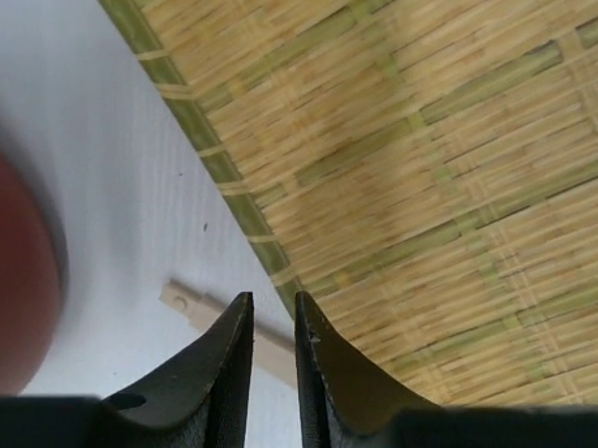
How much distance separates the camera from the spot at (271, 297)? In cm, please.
approximately 18.3 centimeters

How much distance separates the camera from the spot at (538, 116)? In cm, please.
approximately 13.9 centimeters

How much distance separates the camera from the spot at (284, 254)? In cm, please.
approximately 16.7 centimeters

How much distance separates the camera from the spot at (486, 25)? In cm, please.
approximately 13.5 centimeters

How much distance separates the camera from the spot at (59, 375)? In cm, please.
approximately 22.3 centimeters

